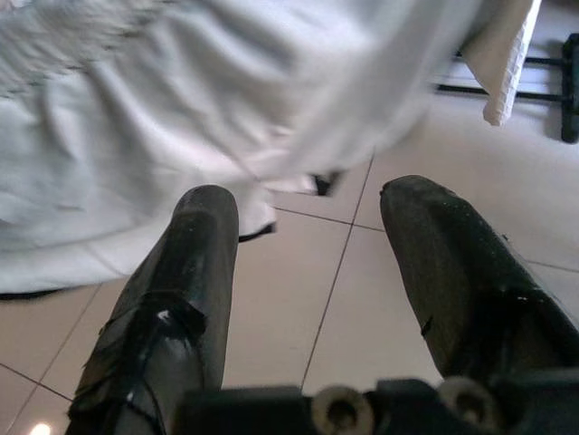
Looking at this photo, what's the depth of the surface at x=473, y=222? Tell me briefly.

It's 7.0 centimetres away.

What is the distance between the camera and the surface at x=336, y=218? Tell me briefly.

I'd say 89.8 centimetres.

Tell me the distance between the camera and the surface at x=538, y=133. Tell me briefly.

86.1 centimetres or so.

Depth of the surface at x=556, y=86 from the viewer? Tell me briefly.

87.4 centimetres from the camera.

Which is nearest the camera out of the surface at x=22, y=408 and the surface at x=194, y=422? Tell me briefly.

The nearer one is the surface at x=194, y=422.

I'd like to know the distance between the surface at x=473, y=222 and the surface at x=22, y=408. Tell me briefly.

Around 113.2 centimetres.

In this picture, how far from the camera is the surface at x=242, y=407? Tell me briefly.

Looks like 6.4 centimetres.

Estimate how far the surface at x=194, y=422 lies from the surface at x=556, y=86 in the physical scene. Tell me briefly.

approx 109.5 centimetres

